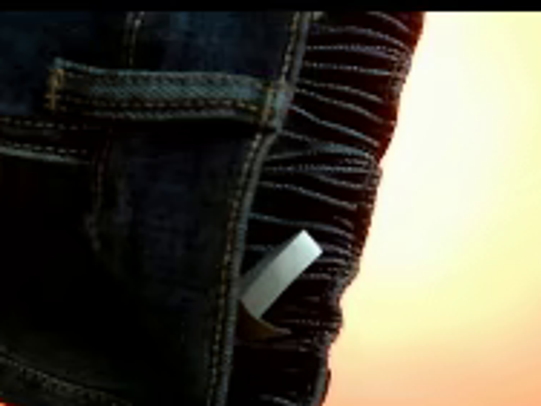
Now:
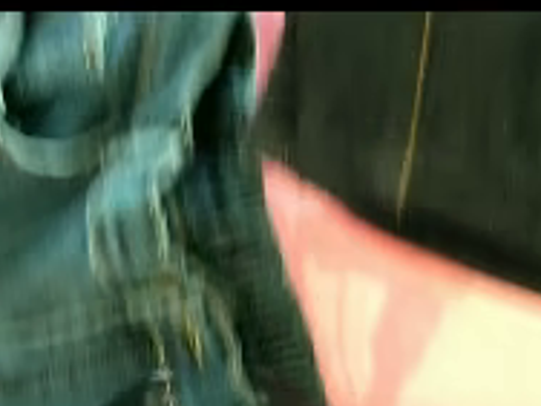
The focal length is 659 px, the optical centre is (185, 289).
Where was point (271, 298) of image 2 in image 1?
out of view
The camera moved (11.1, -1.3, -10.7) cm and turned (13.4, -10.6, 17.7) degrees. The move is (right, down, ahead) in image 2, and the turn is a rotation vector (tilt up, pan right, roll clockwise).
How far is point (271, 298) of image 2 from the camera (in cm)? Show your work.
In image 1: out of view, so can't triangulate
Estimated depth ≈ 25.7 cm
